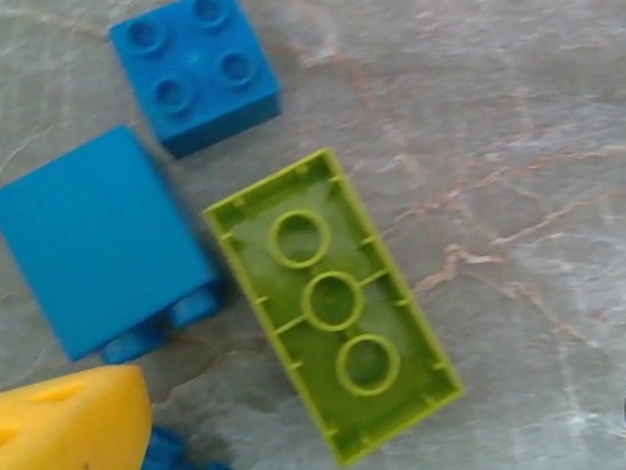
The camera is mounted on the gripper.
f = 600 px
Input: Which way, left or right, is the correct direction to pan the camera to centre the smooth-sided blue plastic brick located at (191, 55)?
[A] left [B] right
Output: A
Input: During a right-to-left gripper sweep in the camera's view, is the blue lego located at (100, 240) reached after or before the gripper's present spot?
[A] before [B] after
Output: B
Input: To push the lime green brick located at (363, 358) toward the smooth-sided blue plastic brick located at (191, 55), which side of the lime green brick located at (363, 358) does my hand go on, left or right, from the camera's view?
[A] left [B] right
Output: B
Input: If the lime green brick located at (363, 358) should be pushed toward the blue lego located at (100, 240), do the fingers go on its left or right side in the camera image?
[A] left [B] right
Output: B
